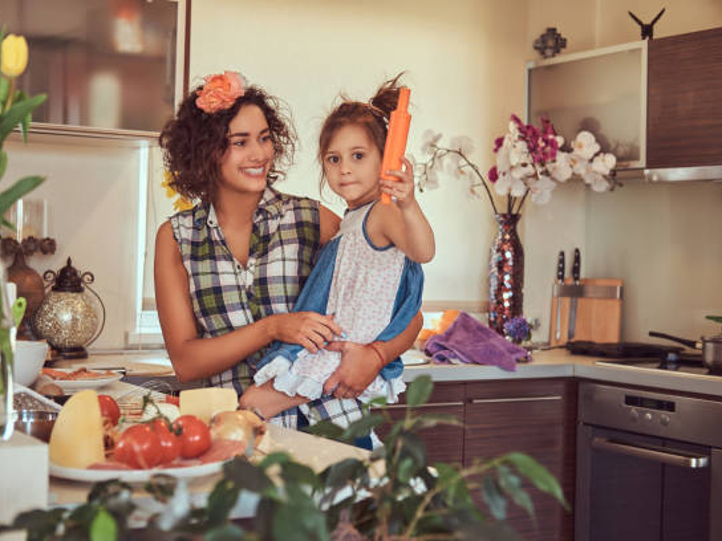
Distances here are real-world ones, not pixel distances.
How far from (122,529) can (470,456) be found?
2.29 m

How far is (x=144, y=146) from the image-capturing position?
3.06 m

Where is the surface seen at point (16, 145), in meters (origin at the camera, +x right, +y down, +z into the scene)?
(-1.13, -0.41, 3.02)

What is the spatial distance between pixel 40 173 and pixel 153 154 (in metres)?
0.37

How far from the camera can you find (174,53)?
111 inches

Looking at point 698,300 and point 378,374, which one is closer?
point 378,374

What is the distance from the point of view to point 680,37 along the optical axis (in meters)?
3.11

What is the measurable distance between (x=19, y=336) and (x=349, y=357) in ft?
4.76

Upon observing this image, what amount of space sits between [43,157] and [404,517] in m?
2.56

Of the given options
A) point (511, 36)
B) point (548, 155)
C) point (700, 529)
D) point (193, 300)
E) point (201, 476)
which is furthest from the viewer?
point (511, 36)

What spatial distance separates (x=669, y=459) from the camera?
8.91 feet

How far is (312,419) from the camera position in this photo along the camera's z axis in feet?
6.12

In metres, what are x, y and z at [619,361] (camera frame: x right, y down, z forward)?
(0.85, 0.30, 3.08)

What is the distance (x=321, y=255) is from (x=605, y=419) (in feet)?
4.67

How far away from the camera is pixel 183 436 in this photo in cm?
108

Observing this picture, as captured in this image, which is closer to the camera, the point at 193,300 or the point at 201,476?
the point at 201,476

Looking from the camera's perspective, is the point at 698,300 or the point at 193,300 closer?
the point at 193,300

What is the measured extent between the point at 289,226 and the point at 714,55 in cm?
178

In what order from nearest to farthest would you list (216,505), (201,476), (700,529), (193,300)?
(216,505), (201,476), (193,300), (700,529)

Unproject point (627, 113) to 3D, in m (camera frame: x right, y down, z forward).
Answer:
(0.94, -0.56, 3.30)

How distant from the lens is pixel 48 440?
1130 mm

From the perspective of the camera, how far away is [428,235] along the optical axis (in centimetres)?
176

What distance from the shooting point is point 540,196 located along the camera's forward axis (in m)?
3.27
